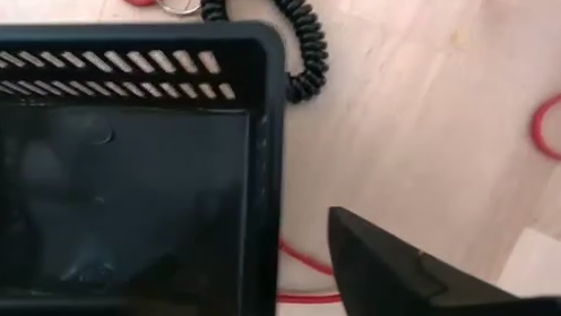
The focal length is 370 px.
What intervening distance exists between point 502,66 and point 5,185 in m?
0.20

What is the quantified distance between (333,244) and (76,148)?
0.349 feet

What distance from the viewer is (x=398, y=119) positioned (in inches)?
5.47

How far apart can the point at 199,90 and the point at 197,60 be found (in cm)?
2.4

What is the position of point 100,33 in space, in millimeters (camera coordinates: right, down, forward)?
(-41, -29, 81)

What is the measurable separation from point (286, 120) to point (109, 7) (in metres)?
0.09

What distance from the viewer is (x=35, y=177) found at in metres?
0.14

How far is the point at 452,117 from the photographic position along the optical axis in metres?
0.14

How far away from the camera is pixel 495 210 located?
0.14m

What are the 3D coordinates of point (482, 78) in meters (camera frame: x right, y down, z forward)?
(0.072, -0.028, 0.137)

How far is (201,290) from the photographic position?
6.0cm

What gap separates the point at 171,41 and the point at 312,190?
8.1cm

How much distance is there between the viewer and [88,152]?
13.9 centimetres

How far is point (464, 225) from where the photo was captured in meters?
0.14

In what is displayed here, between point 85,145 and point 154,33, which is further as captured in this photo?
point 85,145

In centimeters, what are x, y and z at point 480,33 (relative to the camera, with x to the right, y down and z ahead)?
(7.1, -4.4, 13.6)

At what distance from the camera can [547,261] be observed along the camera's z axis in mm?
138

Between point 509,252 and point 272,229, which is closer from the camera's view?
point 272,229

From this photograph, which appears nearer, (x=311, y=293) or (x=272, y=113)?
(x=272, y=113)

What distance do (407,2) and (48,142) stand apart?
5.82 inches

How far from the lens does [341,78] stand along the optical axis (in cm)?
14.0
